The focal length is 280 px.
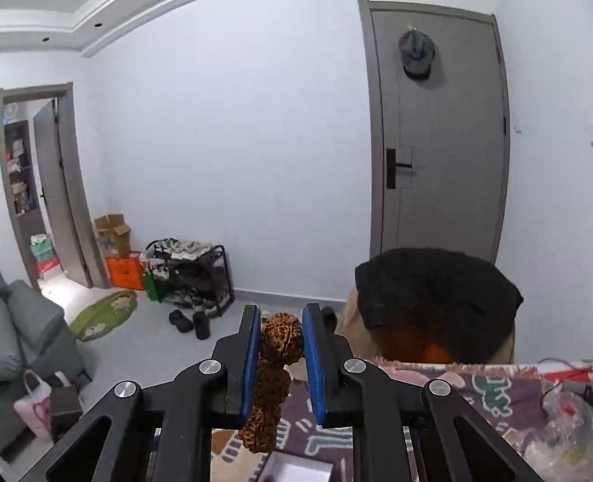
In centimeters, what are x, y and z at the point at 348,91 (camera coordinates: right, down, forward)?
(31.3, -86.5, 144.8)

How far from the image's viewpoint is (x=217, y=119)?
1.69 m

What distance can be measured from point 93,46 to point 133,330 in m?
2.54

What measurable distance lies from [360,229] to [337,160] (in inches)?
17.77

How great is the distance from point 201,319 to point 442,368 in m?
1.65

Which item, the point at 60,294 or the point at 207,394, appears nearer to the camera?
the point at 207,394

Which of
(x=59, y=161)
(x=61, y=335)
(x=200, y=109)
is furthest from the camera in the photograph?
(x=59, y=161)

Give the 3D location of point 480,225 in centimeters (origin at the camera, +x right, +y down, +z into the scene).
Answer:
(118.3, -10.0, 151.9)

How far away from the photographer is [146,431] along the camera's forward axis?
0.06 metres

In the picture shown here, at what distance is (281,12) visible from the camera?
1.32 m

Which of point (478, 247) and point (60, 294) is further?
point (60, 294)

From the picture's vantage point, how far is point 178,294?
2.06m

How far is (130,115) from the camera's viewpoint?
5.987ft

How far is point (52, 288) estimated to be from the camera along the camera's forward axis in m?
2.28

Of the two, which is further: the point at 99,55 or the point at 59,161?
the point at 59,161

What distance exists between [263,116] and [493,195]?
60.19 inches

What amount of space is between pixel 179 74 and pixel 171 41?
0.30 metres

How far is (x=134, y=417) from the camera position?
0.05 meters

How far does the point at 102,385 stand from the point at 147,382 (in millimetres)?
318

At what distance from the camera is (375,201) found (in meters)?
1.65

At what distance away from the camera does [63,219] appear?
213.3 centimetres

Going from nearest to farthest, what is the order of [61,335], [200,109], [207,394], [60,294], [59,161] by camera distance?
[207,394]
[61,335]
[200,109]
[59,161]
[60,294]

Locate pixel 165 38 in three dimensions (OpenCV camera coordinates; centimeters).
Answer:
(-94.6, -151.3, 151.9)
